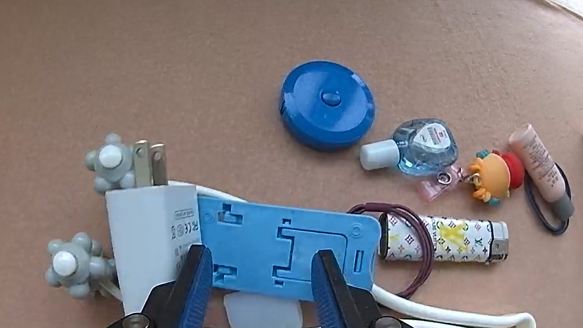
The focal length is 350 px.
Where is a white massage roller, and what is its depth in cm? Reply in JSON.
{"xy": [460, 317], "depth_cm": 14.4}
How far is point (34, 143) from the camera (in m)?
0.158
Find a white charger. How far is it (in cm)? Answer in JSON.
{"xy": [149, 236], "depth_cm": 11.4}
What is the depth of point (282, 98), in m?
0.173
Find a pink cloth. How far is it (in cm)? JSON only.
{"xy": [144, 31], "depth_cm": 19.2}
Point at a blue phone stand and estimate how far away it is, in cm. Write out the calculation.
Pixel: (286, 249)
Opposite edges: (277, 297), (289, 207)
Apparent span = sqrt((289 - 277)^2 + (297 - 207)^2) = 91 px
Actual span: about 3.6 cm
Distance from the camera = focal length * actual span / apparent span = 350 * 3.6 / 91 = 13.8 cm
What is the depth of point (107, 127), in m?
0.167
